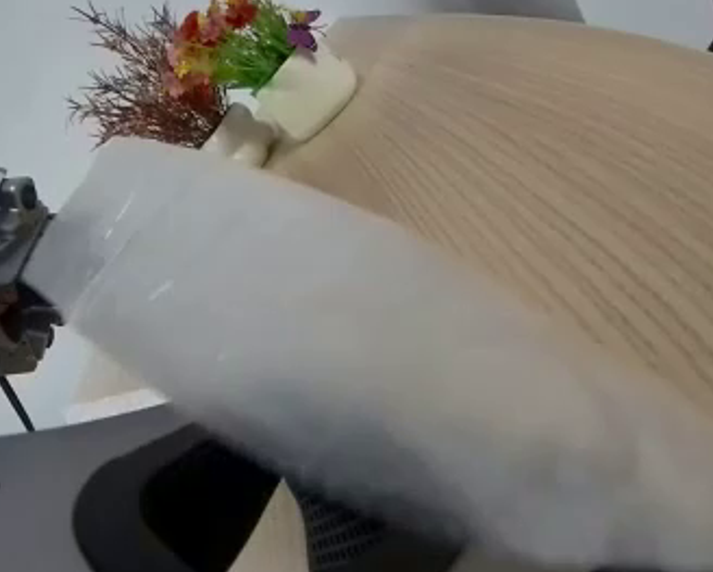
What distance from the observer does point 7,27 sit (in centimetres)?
31.6

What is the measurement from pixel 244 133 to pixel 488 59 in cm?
30.9

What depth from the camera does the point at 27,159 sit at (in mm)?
531

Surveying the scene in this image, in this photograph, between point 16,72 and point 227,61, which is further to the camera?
point 16,72

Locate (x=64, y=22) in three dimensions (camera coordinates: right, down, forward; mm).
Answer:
(-600, -535, 372)

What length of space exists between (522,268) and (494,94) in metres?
0.116

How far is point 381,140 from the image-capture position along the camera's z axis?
9.34 inches

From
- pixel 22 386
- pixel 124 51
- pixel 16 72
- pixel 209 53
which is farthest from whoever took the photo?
pixel 22 386

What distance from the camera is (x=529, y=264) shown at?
0.412ft

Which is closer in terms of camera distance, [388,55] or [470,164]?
[470,164]

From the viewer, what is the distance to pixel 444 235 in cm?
16.0

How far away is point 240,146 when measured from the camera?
380mm

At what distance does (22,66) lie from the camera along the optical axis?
1.278 feet

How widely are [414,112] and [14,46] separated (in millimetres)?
888

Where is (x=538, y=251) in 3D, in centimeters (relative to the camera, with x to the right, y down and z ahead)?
(7.1, -1.1, 12.5)

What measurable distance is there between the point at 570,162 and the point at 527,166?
0.065ft

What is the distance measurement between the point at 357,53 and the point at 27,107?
789 mm

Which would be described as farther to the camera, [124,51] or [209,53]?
[124,51]

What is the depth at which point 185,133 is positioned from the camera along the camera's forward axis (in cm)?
36.1

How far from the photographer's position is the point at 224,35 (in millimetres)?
227

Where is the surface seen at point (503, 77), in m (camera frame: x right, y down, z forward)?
(0.095, -0.120, 0.172)

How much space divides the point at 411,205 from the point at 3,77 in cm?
95.0

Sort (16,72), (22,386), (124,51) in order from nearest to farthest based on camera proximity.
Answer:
(124,51), (16,72), (22,386)
